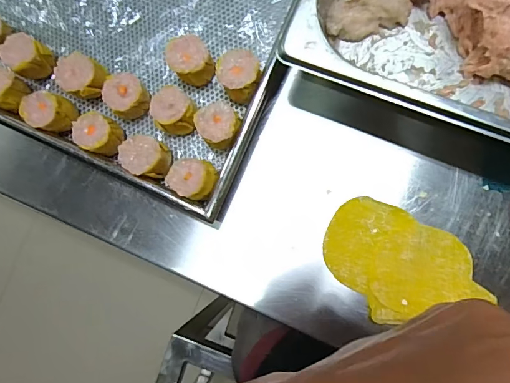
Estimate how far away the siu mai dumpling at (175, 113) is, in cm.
33.9
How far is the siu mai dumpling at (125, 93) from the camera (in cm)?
34.7
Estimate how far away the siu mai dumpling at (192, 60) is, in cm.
33.9
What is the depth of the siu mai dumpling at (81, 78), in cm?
34.6
